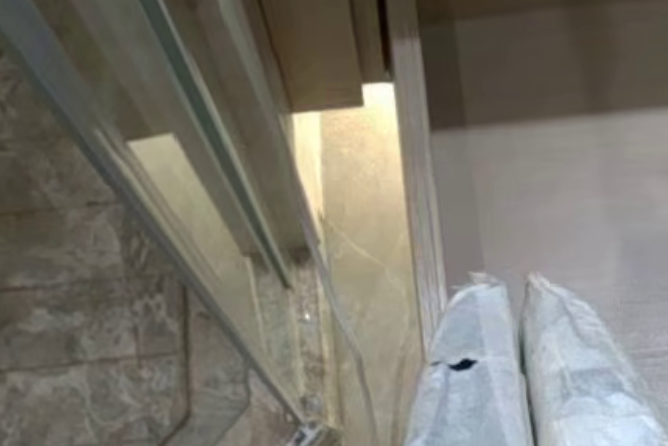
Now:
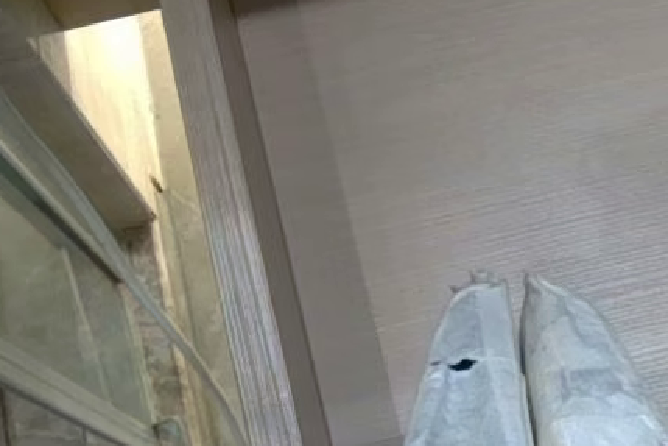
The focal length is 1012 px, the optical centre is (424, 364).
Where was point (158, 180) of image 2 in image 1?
[319, 213]
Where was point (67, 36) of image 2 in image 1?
[294, 118]
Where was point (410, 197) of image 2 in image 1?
[527, 272]
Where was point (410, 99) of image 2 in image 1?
[535, 204]
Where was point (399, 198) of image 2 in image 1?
[519, 272]
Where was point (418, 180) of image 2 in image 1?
[533, 261]
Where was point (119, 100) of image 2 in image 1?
[308, 156]
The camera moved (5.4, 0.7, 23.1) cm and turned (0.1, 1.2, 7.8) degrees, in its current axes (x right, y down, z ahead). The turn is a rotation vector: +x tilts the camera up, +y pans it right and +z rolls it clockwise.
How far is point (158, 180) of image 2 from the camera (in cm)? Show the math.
In image 1: (319, 213)
Lens distortion: small
With the camera's turn undone = (319, 213) rotated by (-0.1, -1.2, -7.8) degrees = (278, 232)
Disparity in x = 278 - 158 = 120 px
Pixels from centre = 278 - 424 = -146 px
Depth = (focal length · move right - pixels from centre · move ahead) / disparity = (1012 · 5.4 - (-146) · 23.1) / 120 = (5464.8 - (-3372.6)) / 120 = 8837.4 / 120 = 73.6 cm
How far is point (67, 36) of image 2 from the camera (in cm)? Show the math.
In image 1: (294, 118)
Lens distortion: small
With the camera's turn undone = (294, 118) rotated by (-0.1, -1.2, -7.8) degrees = (240, 140)
Disparity in x = 240 - 67 = 173 px
Pixels from centre = 240 - 424 = -184 px
Depth = (focal length · move right - pixels from centre · move ahead) / disparity = (1012 · 5.4 - (-184) · 23.1) / 173 = (5464.8 - (-4250.4)) / 173 = 9715.2 / 173 = 56.2 cm
